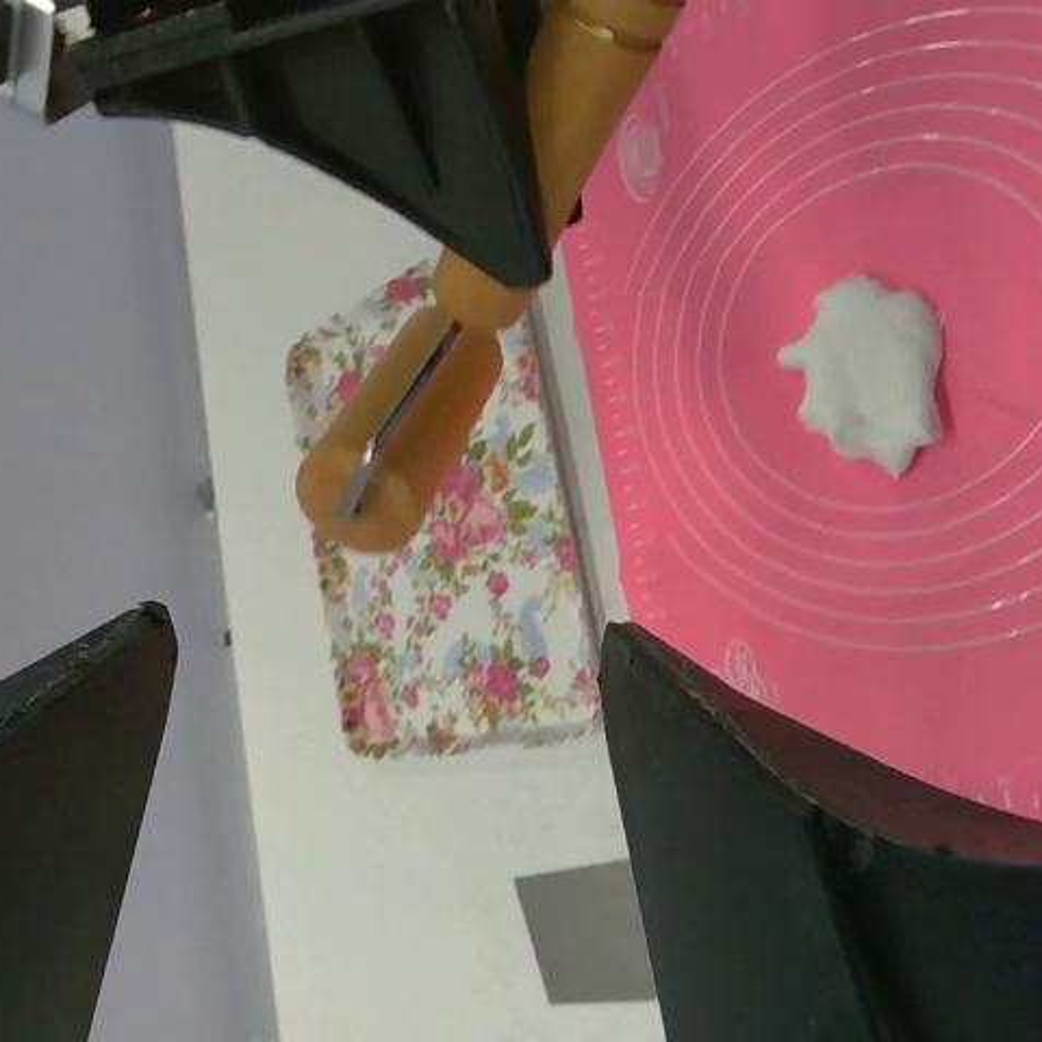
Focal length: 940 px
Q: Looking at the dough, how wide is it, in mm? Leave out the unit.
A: 63
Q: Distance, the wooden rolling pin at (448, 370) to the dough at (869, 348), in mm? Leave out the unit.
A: 216
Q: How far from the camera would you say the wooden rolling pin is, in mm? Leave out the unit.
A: 263
